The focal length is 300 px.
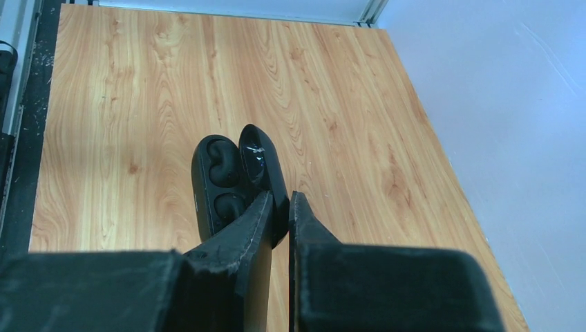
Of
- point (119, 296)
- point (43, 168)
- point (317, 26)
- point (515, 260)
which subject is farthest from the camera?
point (317, 26)

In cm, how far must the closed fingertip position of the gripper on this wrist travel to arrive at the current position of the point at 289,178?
34.8

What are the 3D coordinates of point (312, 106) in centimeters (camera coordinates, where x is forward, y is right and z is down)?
(58.2, 4.4, -11.2)

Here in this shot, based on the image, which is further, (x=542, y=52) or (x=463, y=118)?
(x=463, y=118)

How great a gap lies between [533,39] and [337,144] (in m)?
0.34

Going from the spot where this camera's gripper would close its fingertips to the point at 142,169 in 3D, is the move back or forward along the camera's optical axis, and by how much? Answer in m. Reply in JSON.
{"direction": "forward", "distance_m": 0.290}

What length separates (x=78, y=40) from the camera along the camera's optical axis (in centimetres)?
50.9

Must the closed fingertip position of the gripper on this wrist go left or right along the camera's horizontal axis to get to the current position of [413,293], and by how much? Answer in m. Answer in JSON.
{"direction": "right", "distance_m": 0.019}

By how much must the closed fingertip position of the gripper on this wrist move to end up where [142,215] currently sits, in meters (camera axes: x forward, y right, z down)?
(0.260, -0.200, 0.053)

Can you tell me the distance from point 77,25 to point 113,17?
63 millimetres

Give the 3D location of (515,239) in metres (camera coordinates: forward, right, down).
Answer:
(0.500, 0.385, 0.128)

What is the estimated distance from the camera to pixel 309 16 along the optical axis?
0.74 metres

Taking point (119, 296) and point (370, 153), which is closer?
point (119, 296)

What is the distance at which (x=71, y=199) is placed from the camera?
1.295 feet

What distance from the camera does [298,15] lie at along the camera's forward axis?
72.7 centimetres

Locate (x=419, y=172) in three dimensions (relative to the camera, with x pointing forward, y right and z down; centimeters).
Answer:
(57.9, 25.3, 1.6)

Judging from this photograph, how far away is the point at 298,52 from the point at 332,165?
0.904 ft

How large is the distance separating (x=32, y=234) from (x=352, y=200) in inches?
17.82

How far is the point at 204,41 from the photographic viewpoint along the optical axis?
1.919 feet

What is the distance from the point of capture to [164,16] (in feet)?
1.93

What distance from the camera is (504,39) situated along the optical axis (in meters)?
0.49

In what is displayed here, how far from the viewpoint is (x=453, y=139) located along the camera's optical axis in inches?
23.64

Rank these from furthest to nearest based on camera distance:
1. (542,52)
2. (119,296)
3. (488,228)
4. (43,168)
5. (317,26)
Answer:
(317,26)
(488,228)
(542,52)
(43,168)
(119,296)

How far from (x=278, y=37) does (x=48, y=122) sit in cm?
44.9

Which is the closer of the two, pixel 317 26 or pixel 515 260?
pixel 515 260

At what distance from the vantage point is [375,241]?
0.49 meters

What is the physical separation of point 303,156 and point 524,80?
374 mm
